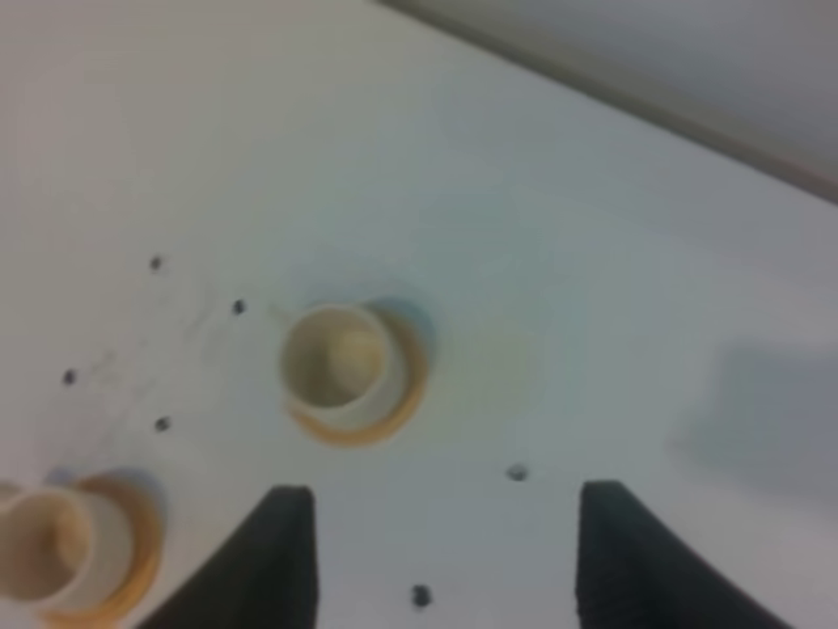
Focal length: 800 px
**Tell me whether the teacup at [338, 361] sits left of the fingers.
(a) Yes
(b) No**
(a)

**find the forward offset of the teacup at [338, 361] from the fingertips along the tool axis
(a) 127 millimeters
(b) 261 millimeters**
(b)

